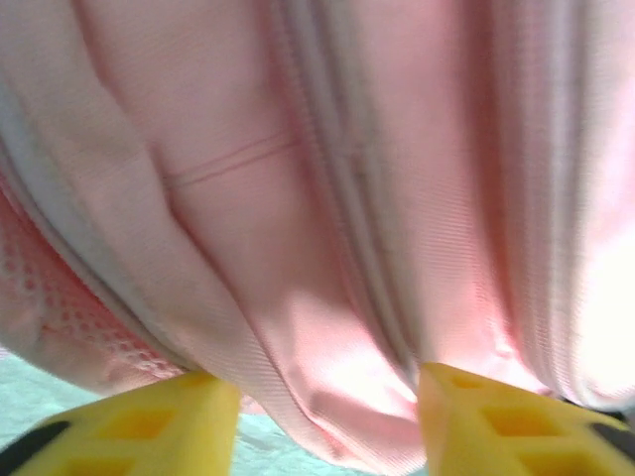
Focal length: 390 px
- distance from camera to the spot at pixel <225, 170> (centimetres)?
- 7.6 centimetres
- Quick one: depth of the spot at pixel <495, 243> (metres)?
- 0.096 metres
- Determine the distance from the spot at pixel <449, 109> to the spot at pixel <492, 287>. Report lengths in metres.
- 0.048 metres
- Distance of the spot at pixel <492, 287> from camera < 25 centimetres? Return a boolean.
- true
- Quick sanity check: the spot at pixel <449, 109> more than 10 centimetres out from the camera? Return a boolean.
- false
